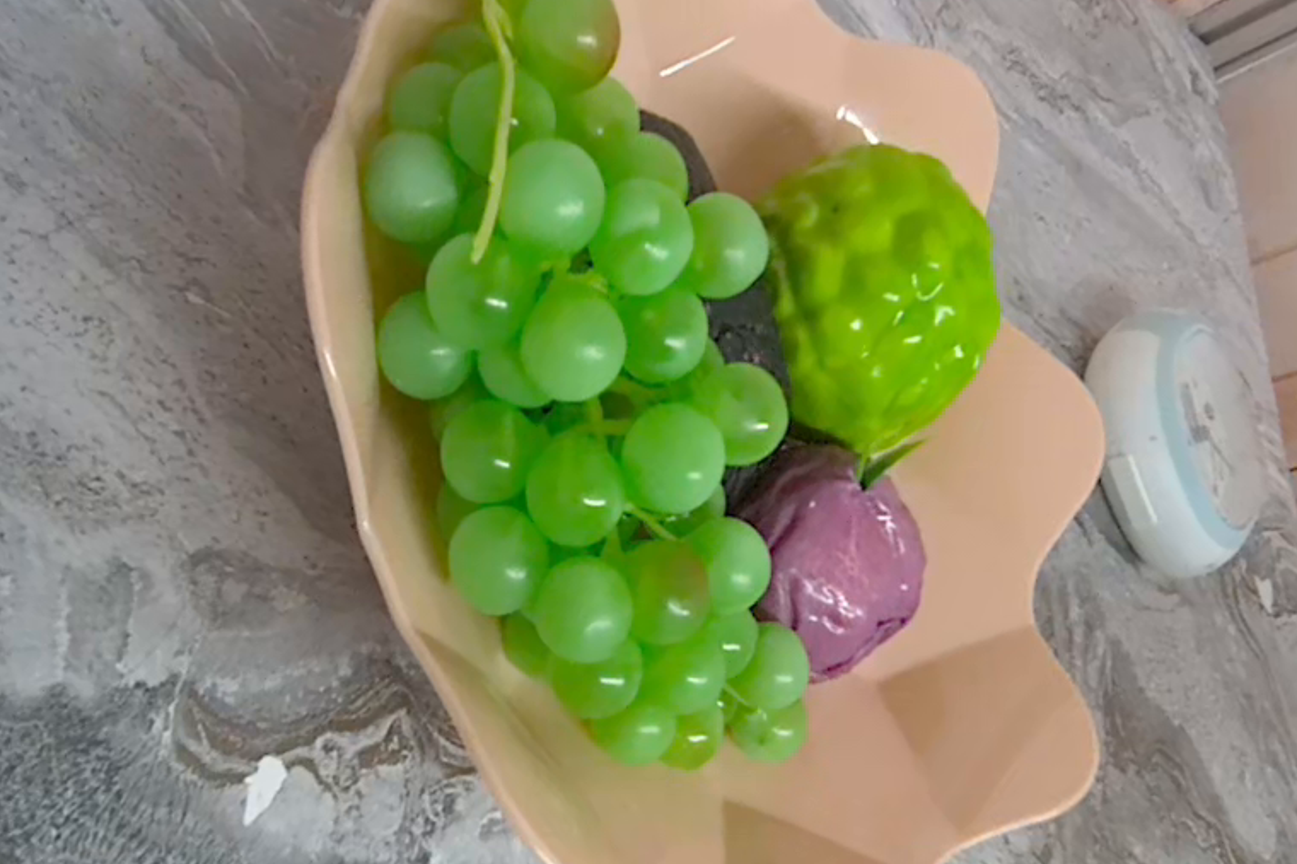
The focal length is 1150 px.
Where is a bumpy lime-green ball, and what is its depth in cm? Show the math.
Location: (878, 233)
Opposite edges: (865, 147), (907, 441)
Size in the image = √((907 - 865)² + (441 - 147)²) = 297 px
True size ≈ 6.5 cm
Distance from the camera = focal length · true size / size in the image = 1150 · 6.5 / 297 = 25.2 cm
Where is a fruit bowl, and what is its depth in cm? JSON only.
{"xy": [787, 859], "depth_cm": 25.4}
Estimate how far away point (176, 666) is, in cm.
21.7
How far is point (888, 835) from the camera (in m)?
0.28
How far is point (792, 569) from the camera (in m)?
0.26
